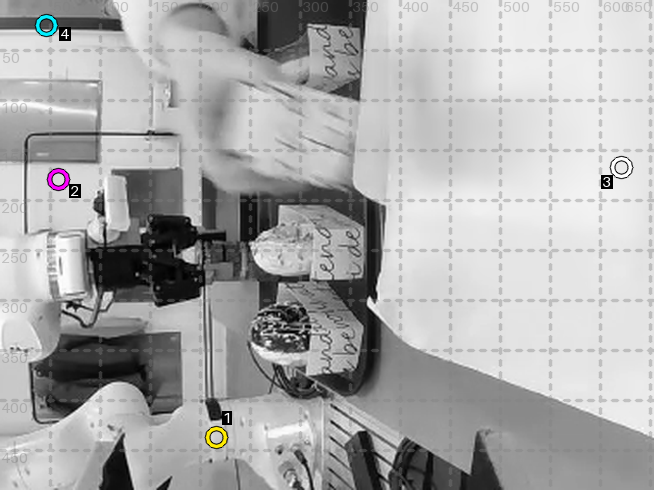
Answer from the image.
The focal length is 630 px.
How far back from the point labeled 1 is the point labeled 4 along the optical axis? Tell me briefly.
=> Looks like 2.363 m.
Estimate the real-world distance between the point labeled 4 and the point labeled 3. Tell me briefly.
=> Looks like 3.838 m.
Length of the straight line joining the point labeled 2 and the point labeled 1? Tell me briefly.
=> approx 2.891 m
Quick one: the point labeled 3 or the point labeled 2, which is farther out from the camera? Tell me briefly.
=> The point labeled 2 sits farther back.
